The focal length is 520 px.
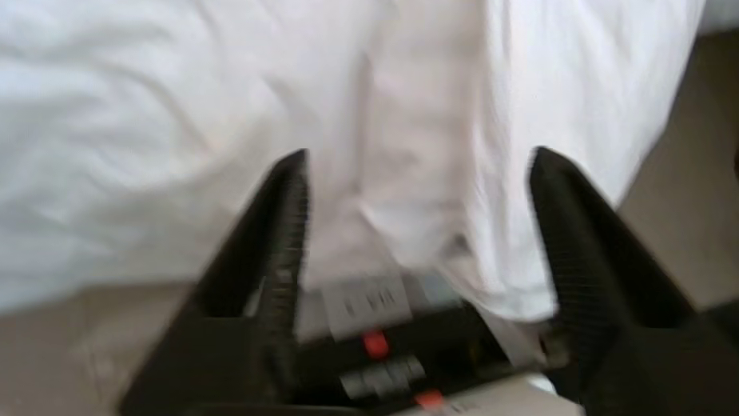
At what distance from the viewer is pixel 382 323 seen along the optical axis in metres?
0.685

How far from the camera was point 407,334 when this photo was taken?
26.95 inches

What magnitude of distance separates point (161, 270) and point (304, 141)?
0.779 feet

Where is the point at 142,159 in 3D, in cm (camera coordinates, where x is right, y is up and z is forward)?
(-19.1, 4.1, 44.0)

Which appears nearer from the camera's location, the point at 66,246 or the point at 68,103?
the point at 68,103

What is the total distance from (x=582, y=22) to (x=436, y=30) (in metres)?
0.094

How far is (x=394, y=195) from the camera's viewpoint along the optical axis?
1.211ft

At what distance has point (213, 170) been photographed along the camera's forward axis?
45.0 centimetres

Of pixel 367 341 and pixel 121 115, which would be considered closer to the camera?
pixel 121 115

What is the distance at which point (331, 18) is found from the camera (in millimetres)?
396

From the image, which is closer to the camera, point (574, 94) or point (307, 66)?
point (574, 94)

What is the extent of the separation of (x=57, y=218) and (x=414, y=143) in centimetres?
34.4

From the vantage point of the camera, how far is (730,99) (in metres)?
1.136

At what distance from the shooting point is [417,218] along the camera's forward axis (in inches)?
14.42

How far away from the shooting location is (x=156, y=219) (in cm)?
49.4

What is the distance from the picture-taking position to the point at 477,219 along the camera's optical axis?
333mm

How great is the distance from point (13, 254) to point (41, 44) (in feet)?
0.770

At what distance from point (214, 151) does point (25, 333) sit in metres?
0.552

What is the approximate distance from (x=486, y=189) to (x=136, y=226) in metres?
0.346

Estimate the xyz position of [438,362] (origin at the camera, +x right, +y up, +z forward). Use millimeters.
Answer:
(89, -200, 682)

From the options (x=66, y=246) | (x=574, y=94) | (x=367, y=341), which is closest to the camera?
(x=574, y=94)

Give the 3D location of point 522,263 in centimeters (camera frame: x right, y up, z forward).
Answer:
(10.6, -3.8, 36.2)

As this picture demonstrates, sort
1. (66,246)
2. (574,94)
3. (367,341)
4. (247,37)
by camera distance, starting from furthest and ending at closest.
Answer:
(367,341) → (66,246) → (247,37) → (574,94)
